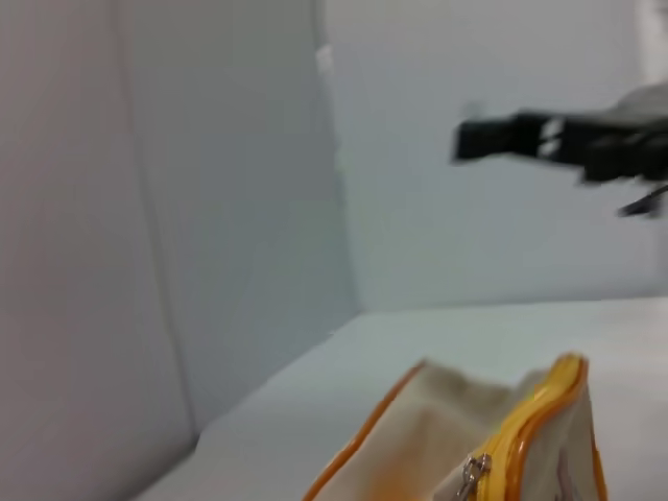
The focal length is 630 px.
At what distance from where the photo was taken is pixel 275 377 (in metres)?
0.726

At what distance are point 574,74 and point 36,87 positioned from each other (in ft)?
1.997

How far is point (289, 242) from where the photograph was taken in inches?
31.06

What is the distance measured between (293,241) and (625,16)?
473 mm

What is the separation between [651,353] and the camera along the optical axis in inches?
23.73

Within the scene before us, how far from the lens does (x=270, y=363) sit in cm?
72.5

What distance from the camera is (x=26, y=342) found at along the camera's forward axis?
450 mm

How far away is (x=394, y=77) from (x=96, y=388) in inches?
22.73

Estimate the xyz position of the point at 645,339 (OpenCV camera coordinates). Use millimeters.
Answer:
(317, 86, 639)

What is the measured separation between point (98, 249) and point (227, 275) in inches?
6.78

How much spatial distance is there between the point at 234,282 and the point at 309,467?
9.38 inches

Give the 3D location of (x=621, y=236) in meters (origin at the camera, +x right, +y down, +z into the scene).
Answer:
(0.365, -0.021, 0.796)

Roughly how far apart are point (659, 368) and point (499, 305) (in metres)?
0.307

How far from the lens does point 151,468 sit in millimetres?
540

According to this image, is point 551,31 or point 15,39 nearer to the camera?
point 15,39

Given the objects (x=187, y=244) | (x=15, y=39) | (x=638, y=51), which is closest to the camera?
(x=15, y=39)

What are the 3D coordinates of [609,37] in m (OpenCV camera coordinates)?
(0.333, -0.256, 0.759)

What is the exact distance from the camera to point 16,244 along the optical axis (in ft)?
1.476

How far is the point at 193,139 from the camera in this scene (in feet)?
2.091

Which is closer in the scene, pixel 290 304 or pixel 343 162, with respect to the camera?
pixel 290 304

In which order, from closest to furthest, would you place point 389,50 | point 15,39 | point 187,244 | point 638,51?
1. point 15,39
2. point 187,244
3. point 638,51
4. point 389,50

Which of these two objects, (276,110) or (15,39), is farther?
(276,110)

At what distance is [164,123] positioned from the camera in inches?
23.62
